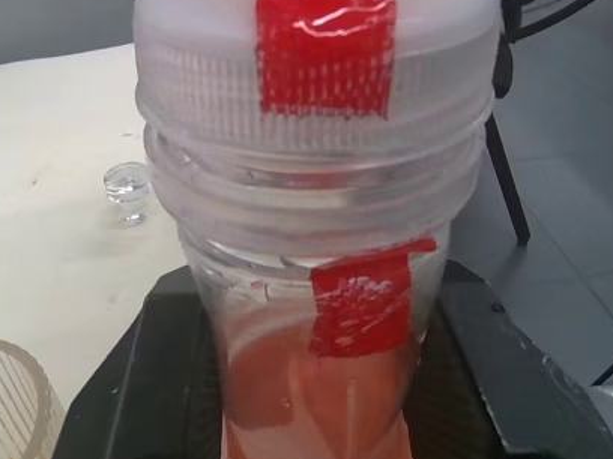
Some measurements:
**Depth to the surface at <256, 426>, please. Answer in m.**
0.077m

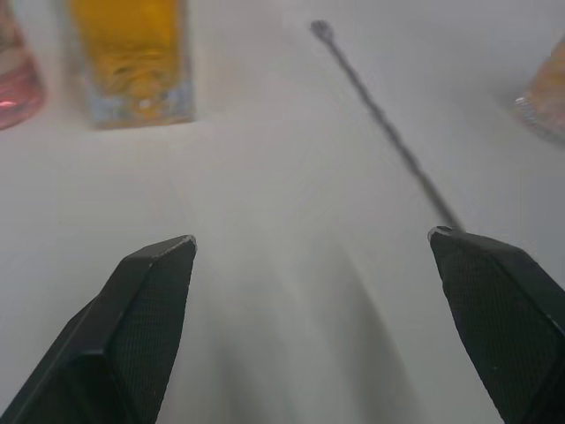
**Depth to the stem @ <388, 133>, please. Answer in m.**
0.210m

